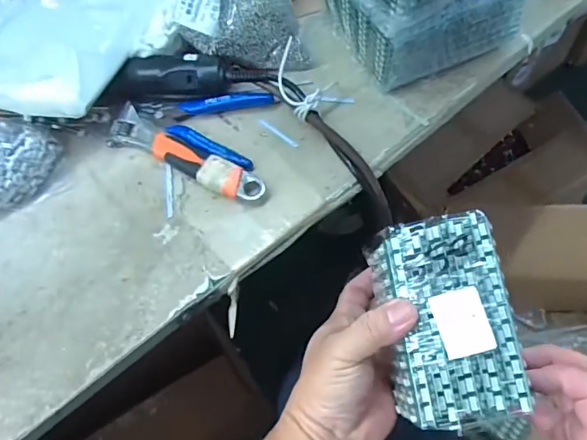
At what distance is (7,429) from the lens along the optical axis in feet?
1.09

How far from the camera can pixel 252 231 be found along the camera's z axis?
39.1cm

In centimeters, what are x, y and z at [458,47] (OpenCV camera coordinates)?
(15.3, -16.0, 43.3)

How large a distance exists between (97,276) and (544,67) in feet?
4.41

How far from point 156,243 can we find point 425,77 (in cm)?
29.4

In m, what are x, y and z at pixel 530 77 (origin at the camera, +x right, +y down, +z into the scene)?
(0.639, -0.384, 1.259)

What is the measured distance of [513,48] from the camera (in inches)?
18.64

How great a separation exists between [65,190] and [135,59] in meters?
0.14

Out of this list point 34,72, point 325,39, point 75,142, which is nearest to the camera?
point 34,72

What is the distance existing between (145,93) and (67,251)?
0.560 feet

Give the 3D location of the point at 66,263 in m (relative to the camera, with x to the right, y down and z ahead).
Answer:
(-0.188, 0.036, 0.387)

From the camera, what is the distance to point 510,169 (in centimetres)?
96.9

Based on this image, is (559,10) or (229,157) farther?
(559,10)

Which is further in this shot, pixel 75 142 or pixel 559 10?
pixel 559 10

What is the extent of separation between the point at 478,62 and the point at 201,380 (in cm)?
67.6

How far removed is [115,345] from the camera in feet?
1.16

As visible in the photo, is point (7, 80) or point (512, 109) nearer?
point (7, 80)

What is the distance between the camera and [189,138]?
43.0cm

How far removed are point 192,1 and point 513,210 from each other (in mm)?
798

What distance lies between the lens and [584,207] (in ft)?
3.03

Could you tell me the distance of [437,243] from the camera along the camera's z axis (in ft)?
1.04

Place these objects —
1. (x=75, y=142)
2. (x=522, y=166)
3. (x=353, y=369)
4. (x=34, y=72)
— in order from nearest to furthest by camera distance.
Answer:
(x=353, y=369) → (x=34, y=72) → (x=75, y=142) → (x=522, y=166)

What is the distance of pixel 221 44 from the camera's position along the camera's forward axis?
44.1 cm
